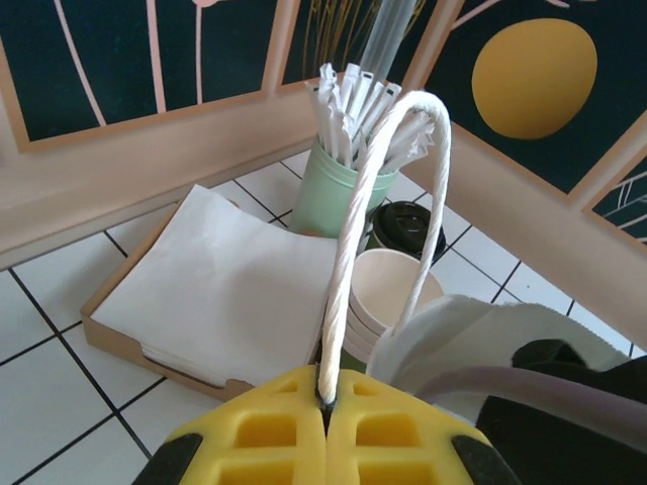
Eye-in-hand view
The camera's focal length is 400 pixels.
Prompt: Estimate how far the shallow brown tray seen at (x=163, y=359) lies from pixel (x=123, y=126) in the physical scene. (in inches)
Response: That's roughly 10.6 in.

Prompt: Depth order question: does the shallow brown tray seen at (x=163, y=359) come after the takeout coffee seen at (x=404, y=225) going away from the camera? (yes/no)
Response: no

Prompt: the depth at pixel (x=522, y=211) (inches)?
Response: Roughly 27.7 in from the viewpoint.

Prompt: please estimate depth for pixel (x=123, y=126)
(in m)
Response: Around 0.453 m.

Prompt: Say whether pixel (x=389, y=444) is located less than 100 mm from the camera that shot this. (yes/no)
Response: yes

